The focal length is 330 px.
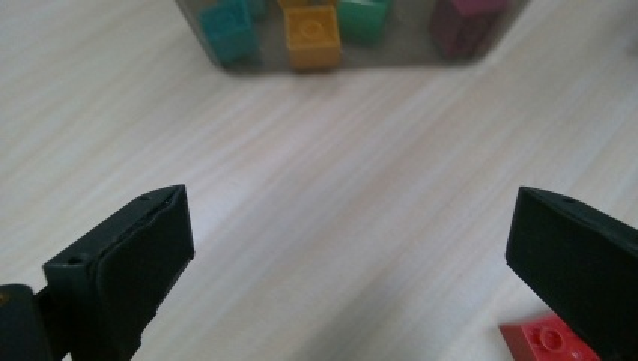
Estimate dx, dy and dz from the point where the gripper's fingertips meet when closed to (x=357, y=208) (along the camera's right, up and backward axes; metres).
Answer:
(0.012, -0.008, -0.068)

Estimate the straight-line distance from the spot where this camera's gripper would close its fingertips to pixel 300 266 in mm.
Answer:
70

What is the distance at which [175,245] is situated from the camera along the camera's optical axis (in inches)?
3.19

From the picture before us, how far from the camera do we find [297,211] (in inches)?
7.19

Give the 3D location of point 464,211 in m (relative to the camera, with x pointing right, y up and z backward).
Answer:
(0.080, -0.017, -0.179)

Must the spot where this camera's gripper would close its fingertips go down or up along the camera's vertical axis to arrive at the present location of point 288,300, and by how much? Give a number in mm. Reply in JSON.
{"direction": "down", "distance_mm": 52}

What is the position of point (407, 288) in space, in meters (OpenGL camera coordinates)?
(0.044, -0.054, -0.163)

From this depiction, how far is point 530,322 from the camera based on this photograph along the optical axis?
0.140m

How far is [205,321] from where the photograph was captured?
161 millimetres

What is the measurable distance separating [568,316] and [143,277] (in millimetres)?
93

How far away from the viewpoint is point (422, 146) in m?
0.196

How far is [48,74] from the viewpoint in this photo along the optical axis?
0.232 meters

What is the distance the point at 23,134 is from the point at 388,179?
0.775 ft

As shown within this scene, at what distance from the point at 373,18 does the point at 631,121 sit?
170mm

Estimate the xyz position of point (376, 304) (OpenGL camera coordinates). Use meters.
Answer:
(0.029, -0.061, -0.161)

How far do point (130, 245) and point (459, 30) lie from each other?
0.201 metres

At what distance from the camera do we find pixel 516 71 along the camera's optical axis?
0.217 metres

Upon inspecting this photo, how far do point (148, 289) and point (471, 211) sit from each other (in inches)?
6.39

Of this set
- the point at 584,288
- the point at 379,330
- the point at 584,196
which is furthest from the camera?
the point at 584,196

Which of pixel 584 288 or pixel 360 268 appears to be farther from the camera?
pixel 360 268

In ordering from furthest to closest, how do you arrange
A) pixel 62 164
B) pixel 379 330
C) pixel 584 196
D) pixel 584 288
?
pixel 62 164 → pixel 584 196 → pixel 379 330 → pixel 584 288

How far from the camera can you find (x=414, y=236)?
174 mm

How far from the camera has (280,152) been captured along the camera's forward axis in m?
0.198

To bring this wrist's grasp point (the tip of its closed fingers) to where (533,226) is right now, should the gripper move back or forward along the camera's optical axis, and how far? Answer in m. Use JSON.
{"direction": "back", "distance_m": 0.032}

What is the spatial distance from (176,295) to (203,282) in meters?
0.015

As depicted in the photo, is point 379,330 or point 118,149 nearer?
point 379,330

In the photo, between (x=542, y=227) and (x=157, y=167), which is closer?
(x=542, y=227)
